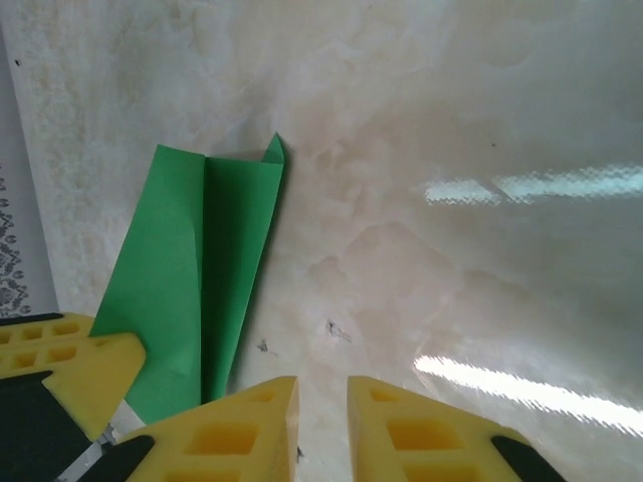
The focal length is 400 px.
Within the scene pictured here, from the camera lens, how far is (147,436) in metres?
0.06

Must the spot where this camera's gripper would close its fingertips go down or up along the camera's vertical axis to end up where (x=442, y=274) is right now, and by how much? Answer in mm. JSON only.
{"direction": "up", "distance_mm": 26}

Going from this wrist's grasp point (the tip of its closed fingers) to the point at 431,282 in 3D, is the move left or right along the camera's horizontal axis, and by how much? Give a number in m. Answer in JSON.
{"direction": "right", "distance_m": 0.034}

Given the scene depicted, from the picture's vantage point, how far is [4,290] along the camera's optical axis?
627mm

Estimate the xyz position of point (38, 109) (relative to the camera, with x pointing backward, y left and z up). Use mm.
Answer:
(-502, 364, 174)

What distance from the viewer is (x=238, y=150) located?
0.616ft

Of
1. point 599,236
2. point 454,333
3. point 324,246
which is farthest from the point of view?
point 324,246

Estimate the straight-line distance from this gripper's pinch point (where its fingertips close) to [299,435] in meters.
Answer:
0.11

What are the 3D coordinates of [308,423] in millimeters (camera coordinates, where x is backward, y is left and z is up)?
(-183, 6, -83)

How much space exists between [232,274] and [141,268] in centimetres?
4.5

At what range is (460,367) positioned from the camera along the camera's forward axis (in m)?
0.12

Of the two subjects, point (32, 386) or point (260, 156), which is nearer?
point (32, 386)

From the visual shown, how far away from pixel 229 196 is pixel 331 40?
0.09 metres

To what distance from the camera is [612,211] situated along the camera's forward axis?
0.285 feet

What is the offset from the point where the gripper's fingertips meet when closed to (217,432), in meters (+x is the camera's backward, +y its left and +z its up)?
(0.023, 0.019, 0.002)

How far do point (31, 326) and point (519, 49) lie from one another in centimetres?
20.1

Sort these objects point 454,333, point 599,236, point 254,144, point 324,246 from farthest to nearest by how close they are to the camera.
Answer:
point 254,144
point 324,246
point 454,333
point 599,236

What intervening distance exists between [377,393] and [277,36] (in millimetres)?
139

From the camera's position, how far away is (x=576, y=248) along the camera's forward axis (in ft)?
0.30

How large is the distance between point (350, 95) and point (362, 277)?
2.51 inches

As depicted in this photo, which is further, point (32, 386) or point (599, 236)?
point (32, 386)

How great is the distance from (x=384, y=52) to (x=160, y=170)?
0.309 ft

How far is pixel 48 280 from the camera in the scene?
657mm

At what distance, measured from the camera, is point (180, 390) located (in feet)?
0.61

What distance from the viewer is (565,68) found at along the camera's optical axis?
0.291 feet

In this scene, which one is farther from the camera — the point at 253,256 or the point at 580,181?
the point at 253,256

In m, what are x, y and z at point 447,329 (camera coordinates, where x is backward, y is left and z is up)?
(-0.122, -0.039, -0.026)
